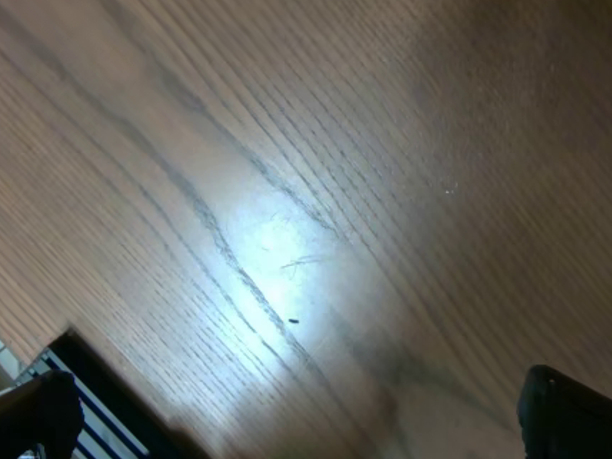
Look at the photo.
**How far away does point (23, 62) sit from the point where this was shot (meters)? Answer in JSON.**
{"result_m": 0.273}

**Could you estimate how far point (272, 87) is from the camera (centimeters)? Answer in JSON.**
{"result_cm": 24.7}

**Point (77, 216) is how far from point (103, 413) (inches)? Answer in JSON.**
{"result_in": 5.6}

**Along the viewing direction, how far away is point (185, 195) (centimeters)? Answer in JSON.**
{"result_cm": 27.7}

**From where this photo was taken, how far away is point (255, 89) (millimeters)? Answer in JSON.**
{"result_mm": 249}

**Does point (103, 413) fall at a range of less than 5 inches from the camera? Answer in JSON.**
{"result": false}

